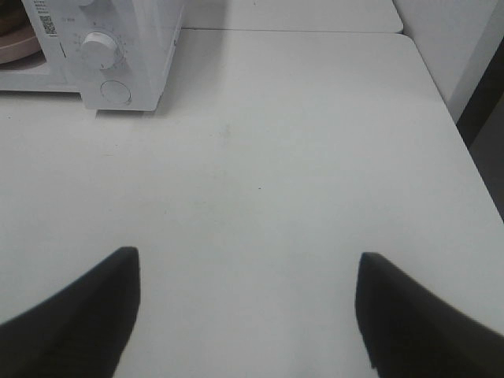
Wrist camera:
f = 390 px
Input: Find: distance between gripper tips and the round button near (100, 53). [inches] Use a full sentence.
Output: Distance from the claw tips to the round button near (100, 53) is estimated at 15.3 inches.
